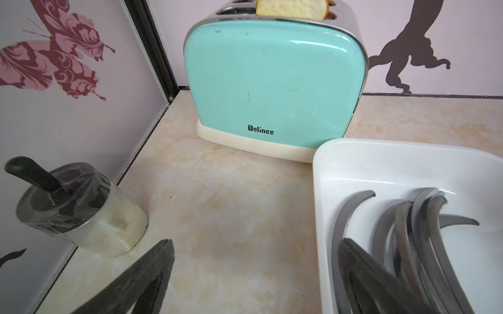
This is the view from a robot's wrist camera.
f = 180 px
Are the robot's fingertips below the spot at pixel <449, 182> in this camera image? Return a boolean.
true
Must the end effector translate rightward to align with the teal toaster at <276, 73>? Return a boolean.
true
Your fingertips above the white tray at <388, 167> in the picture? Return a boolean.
false
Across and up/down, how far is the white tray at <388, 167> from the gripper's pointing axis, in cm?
right by 19.7, then down by 4.8
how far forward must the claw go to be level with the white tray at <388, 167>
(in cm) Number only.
15.5
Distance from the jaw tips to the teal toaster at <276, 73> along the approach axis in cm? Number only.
16.4
